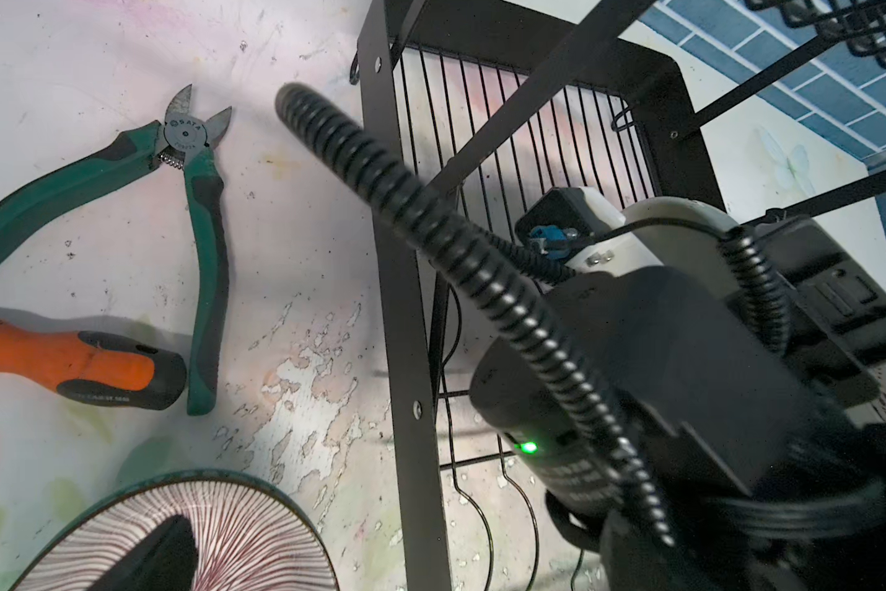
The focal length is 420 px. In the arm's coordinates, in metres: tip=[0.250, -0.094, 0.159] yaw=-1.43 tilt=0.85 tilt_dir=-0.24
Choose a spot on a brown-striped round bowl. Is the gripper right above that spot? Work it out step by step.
Brown-striped round bowl: pixel (253, 547)
Going straight down, the gripper lands at: (280, 474)
Offset right in the picture ≈ -0.015 m
Offset up in the picture ≈ -0.025 m
Picture right, in the arm's axes = (cos(yaw), sin(yaw)) = (cos(-1.43), sin(-1.43)) = (0.140, -0.990)
Picture up, in the arm's axes = (-sin(yaw), cos(yaw)) = (0.990, 0.140)
Move = offset right · picture right + offset up · picture up = -0.015 · (0.140, -0.990) + (-0.025) · (0.990, 0.140) = (-0.027, 0.011) m
New position = tip + move = (0.250, -0.094) + (-0.027, 0.011) = (0.223, -0.083) m
Distance to move = √((-0.027)² + 0.011²) = 0.029 m
Lined up (within 0.02 m)? 0.029 ≥ 0.02, so no
